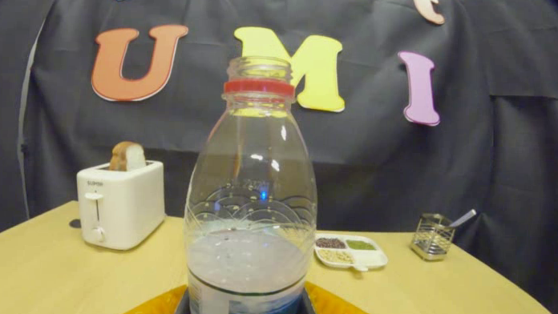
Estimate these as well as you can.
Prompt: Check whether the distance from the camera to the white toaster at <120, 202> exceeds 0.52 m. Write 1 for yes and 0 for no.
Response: 0

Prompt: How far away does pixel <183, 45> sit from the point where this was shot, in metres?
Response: 0.701 m

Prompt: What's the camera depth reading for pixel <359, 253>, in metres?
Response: 0.494 m

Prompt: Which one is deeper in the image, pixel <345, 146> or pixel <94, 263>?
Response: pixel <345, 146>

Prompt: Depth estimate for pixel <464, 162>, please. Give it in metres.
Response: 0.866 m

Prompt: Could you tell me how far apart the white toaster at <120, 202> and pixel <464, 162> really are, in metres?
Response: 1.134 m

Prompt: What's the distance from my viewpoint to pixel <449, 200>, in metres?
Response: 0.865 m

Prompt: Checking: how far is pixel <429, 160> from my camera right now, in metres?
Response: 0.838 m

